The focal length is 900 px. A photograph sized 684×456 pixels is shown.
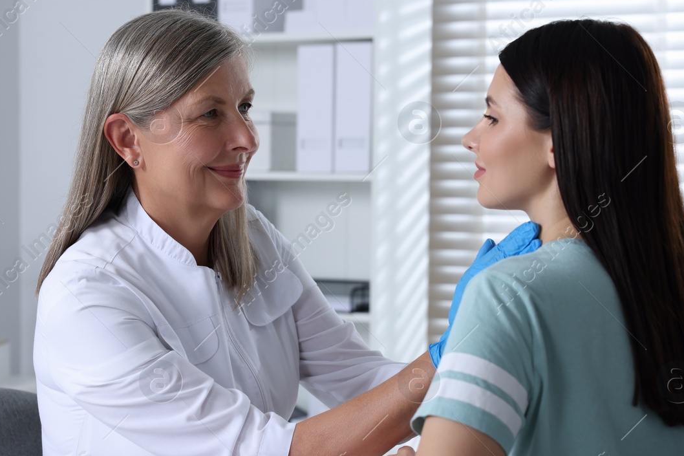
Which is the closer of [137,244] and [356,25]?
[137,244]

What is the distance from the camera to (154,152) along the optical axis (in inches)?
59.8

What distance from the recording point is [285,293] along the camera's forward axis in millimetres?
1658

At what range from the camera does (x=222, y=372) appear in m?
1.48

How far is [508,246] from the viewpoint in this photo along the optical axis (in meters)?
1.21

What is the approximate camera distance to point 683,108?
8.50ft

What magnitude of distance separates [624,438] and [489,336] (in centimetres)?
19

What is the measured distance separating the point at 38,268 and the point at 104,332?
210 cm

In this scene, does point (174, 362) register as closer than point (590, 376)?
No

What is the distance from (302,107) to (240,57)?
1.06 metres

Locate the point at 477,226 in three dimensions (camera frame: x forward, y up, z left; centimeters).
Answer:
(281, 0, -41)

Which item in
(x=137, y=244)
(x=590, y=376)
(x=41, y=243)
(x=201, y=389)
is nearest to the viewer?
(x=590, y=376)

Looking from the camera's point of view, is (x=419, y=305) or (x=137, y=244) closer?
(x=137, y=244)

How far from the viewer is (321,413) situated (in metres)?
1.27

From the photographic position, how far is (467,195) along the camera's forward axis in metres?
2.83

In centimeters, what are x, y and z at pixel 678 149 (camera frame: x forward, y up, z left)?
(257, 22, -93)

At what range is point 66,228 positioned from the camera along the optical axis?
4.89 feet

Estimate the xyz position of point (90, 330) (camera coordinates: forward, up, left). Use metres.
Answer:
(1.29, -0.15, 0.36)

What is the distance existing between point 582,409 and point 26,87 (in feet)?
9.36

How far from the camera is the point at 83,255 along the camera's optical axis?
1.41m

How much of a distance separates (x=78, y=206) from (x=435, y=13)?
5.35 ft

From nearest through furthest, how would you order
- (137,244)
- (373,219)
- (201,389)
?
(201,389), (137,244), (373,219)

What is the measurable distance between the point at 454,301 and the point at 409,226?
1.45m
